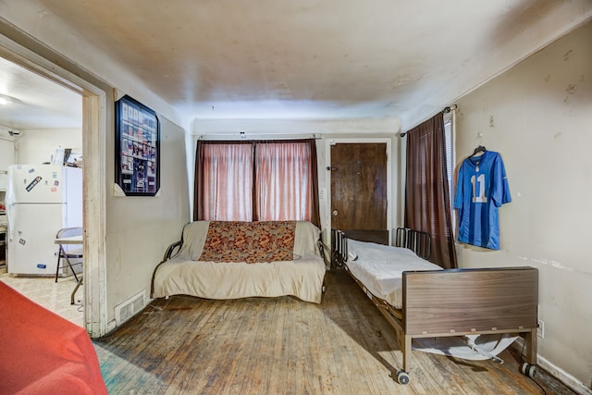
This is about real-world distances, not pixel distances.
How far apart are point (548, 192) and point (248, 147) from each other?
3.46m

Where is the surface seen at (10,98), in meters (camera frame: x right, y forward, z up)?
(-3.35, 2.96, 1.16)

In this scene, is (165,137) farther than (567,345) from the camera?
Yes

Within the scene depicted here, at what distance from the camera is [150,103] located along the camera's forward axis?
292 centimetres

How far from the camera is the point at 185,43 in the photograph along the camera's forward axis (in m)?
1.96

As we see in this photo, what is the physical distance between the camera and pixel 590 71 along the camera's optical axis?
1.47m

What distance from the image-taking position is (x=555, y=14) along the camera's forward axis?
1.60 metres

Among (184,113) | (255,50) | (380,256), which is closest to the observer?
(255,50)

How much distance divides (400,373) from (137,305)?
2.56 m

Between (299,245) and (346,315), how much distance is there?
44.0 inches

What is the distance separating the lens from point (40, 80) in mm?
2508

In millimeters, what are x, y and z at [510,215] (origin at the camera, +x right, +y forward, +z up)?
(1695, 1994, -139)

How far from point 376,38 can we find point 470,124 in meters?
1.32

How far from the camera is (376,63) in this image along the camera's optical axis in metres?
2.29

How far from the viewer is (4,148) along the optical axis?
13.5ft

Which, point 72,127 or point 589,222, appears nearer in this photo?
point 589,222

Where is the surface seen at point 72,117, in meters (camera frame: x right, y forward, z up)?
(-3.34, 3.76, 1.19)

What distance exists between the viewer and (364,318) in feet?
8.37

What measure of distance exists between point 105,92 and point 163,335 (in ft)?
7.29

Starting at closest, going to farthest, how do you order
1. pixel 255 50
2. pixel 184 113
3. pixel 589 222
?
pixel 589 222 → pixel 255 50 → pixel 184 113

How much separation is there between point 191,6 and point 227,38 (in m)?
0.36

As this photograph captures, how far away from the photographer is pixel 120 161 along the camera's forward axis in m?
2.40

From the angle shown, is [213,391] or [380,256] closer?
[213,391]
